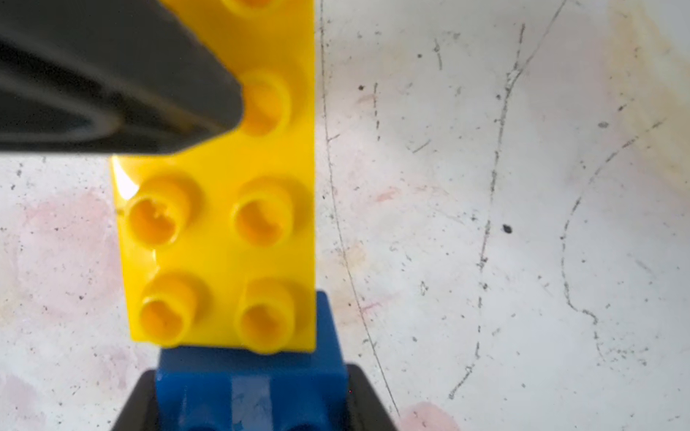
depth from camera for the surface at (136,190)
7.1 centimetres
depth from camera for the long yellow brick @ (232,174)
7.2 centimetres
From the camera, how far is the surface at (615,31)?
18.9 centimetres
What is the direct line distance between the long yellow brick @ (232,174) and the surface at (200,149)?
0.6 centimetres
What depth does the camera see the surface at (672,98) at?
20.2 centimetres
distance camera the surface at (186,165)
7.0 centimetres
